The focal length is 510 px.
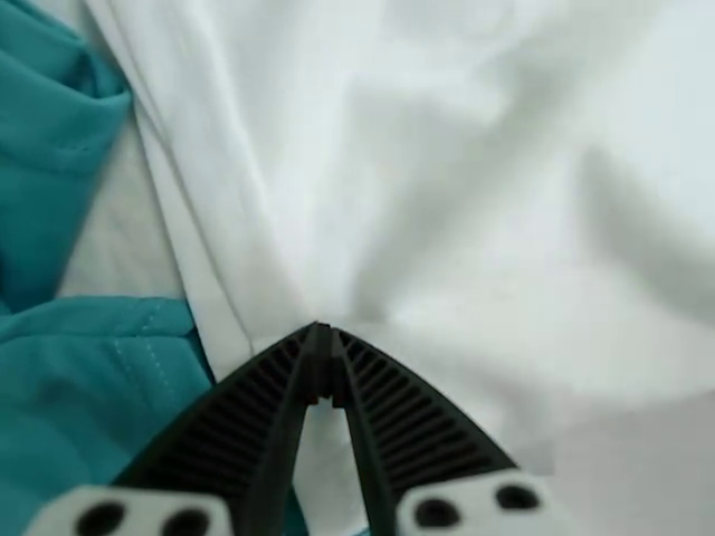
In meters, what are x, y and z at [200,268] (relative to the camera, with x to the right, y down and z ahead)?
(-0.036, 0.002, 0.125)

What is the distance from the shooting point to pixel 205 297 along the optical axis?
0.416 feet

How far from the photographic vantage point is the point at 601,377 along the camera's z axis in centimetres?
13.2

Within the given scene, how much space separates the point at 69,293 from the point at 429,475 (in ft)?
0.310

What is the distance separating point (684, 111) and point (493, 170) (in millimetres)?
48

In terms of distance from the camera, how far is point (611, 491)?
5.74 inches

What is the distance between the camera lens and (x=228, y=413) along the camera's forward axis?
0.091 meters

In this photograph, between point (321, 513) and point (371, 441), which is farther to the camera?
point (321, 513)

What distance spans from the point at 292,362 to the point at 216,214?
4.0 cm

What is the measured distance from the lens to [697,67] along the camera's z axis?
0.388 ft

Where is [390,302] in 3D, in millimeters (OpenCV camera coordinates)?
(12, 11, 132)

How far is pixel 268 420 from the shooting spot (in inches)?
3.62

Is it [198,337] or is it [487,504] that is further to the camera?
[198,337]

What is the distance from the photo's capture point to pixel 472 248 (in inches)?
5.03

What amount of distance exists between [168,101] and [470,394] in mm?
104

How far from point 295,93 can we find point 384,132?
2.3 centimetres

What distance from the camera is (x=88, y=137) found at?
109 millimetres

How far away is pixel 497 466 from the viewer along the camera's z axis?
0.266 ft

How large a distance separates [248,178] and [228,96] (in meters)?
0.018

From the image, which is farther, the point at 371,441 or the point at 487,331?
the point at 487,331

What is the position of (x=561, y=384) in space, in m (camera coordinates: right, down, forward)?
(0.056, 0.032, 0.132)
